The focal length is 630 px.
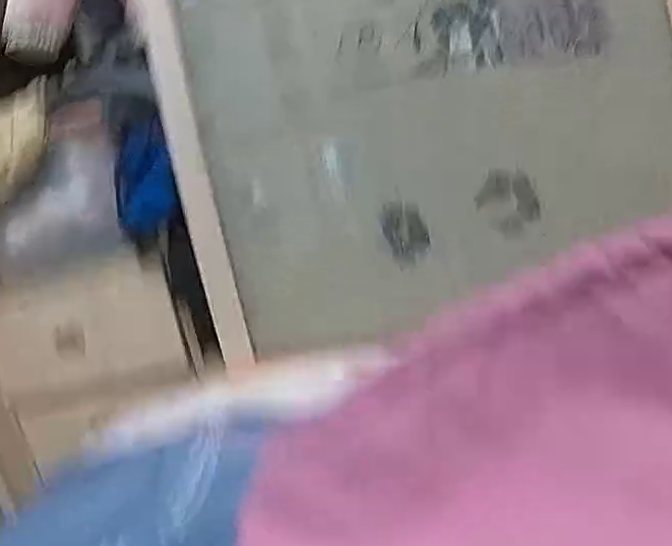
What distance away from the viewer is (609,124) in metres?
0.853

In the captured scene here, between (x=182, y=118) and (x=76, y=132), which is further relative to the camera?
(x=76, y=132)

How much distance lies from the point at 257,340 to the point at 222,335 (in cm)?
5.7

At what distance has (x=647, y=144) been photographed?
84.9cm

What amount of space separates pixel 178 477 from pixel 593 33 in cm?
81.6

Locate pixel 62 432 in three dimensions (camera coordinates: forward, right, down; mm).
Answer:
(1127, -546, 293)

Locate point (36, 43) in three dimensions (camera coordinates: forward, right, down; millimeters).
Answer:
(920, -495, -409)

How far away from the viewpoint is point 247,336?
0.978 m

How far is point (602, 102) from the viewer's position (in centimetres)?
84.9

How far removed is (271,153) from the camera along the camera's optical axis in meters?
0.926

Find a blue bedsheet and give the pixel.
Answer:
[97,536]

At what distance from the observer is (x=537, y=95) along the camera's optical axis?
863 millimetres

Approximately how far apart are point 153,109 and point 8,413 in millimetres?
669

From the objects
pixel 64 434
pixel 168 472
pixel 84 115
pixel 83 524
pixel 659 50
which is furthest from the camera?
pixel 64 434

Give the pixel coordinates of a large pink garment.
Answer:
(666, 495)

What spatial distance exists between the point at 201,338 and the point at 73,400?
0.301 m

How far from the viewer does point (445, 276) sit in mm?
930

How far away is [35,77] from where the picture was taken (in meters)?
1.148
